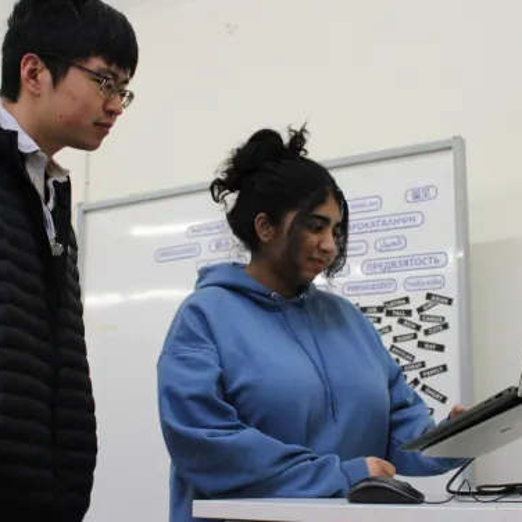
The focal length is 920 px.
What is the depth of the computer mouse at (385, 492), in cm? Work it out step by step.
Opposite edges: (346, 495), (424, 495)
Actual span ≈ 9.4 cm
Span in the image = 424 − 346 = 78 px
Depth = focal length × actual span / span in the image = 920 × 9.4 / 78 = 110.9 cm
